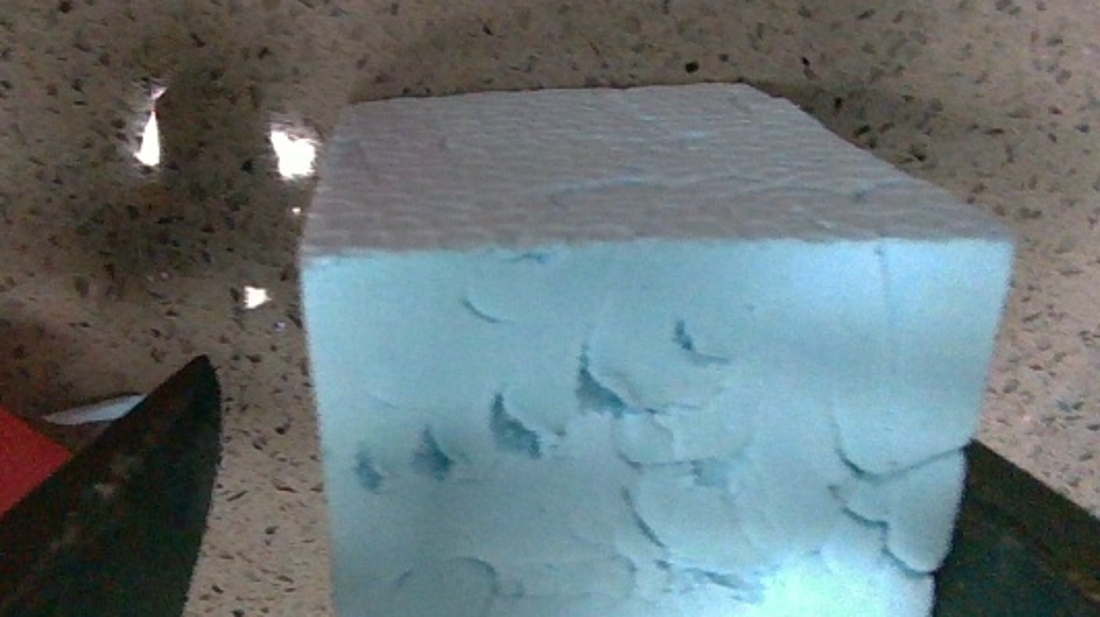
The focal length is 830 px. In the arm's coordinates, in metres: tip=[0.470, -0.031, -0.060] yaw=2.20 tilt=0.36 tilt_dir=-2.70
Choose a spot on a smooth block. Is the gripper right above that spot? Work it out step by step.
Smooth block: pixel (651, 342)
Where the gripper would land: (523, 391)
Error right in the image ≈ 0.004 m
Error up in the image ≈ 0.016 m
Image right, in the arm's axes = (cos(yaw), sin(yaw)) = (cos(2.20), sin(2.20)) = (-0.589, 0.808)
Image up, in the arm's axes = (-sin(yaw), cos(yaw)) = (-0.808, -0.589)
Move = error right × image right + error up × image up = 0.004 × (-0.589, 0.808) + 0.016 × (-0.808, -0.589) = (-0.015, -0.006) m
Goal = tip + move = (0.470, -0.031) + (-0.015, -0.006) = (0.455, -0.037) m
Length of the move = √((-0.015)² + (-0.006)²) = 0.016 m
Lined up (within 0.02 m)? 0.016 < 0.02, so yes
